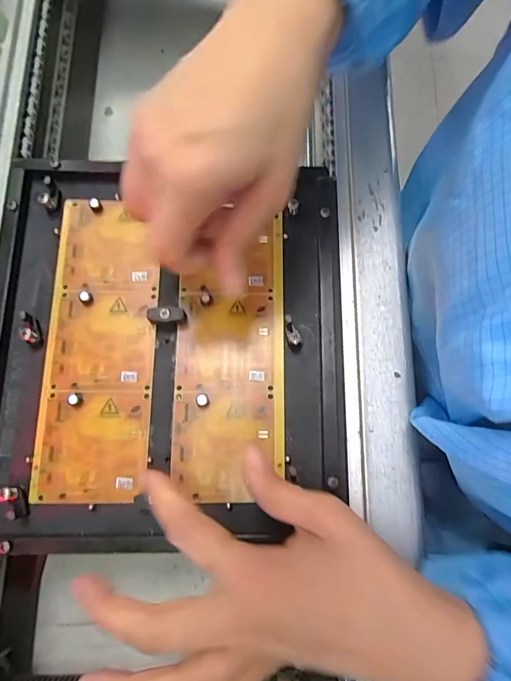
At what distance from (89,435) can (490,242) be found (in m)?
0.250

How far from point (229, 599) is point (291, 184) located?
202 mm

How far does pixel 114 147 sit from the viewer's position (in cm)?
46.9

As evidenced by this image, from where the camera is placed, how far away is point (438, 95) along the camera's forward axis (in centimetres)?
57.6

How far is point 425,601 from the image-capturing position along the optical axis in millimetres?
158

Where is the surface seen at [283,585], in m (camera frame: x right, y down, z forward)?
(0.012, 0.107, 0.160)

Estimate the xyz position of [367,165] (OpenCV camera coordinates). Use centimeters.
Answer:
(8.4, -12.8, 30.6)

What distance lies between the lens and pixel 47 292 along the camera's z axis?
0.292m

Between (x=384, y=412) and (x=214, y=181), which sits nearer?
(x=214, y=181)

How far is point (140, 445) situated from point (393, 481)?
164mm

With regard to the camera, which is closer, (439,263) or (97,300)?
(439,263)

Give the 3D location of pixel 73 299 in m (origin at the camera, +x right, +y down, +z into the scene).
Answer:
(-0.125, -0.026, 0.287)

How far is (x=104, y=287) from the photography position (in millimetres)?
291

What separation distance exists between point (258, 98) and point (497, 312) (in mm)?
141

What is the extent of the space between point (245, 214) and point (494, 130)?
11.8cm

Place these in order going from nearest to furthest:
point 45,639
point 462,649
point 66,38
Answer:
point 462,649, point 45,639, point 66,38

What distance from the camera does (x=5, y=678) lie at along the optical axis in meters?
0.281

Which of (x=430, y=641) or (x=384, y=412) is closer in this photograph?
(x=430, y=641)

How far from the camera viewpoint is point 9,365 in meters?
0.275

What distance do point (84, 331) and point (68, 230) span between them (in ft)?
0.255

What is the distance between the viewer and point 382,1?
7.56 inches

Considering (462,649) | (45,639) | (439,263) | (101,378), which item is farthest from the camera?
(45,639)

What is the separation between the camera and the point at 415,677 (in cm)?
15.3
